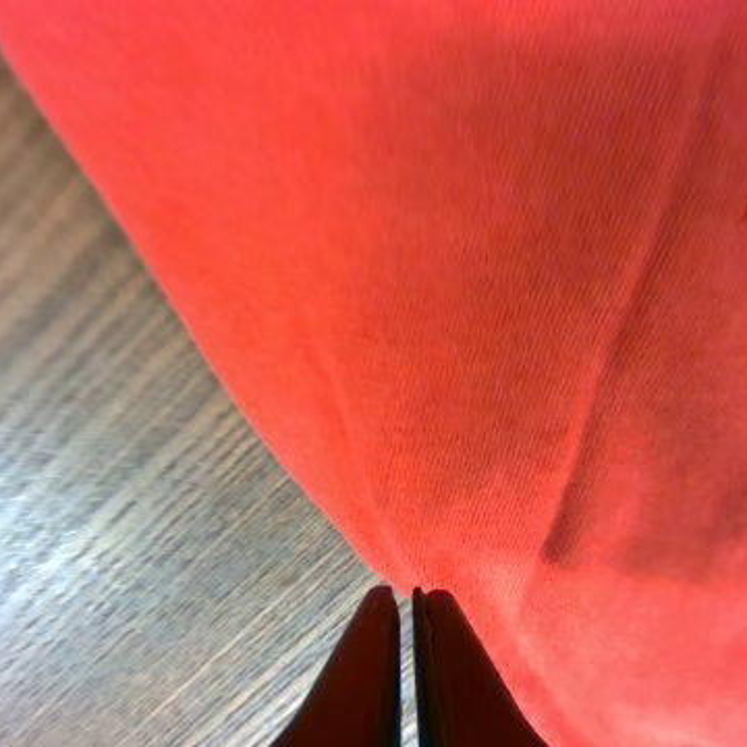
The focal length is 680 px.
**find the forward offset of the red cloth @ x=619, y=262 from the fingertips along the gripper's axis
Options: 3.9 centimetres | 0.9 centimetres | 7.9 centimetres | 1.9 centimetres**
3.9 centimetres

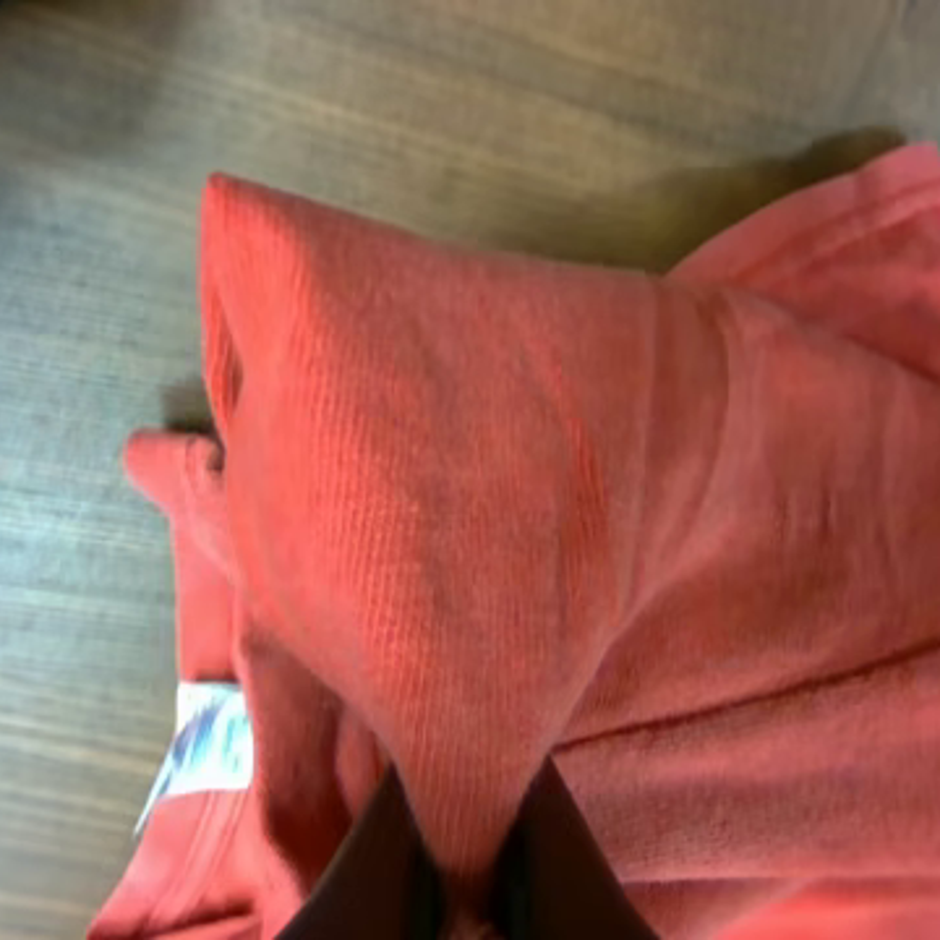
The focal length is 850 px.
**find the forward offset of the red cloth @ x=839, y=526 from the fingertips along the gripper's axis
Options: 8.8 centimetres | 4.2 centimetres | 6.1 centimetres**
8.8 centimetres

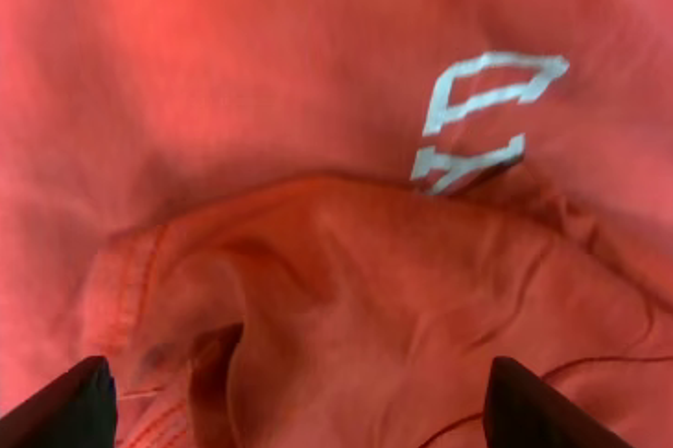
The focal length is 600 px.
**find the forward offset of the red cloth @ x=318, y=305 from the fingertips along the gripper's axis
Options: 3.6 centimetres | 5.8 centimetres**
5.8 centimetres

